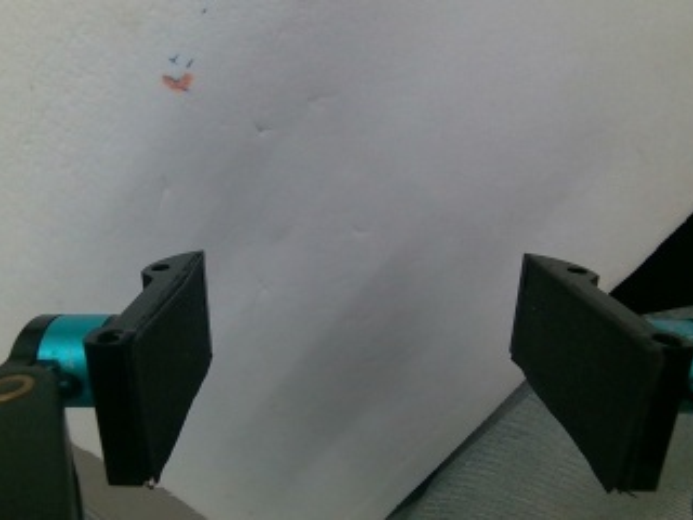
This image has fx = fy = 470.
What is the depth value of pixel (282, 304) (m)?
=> 0.139 m
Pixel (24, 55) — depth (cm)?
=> 12.9 cm
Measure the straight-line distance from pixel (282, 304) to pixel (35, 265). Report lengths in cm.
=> 7.9 cm
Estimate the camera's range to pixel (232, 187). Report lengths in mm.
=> 133 mm
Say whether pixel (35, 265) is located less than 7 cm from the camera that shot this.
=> no
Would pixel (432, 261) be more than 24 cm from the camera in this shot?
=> no
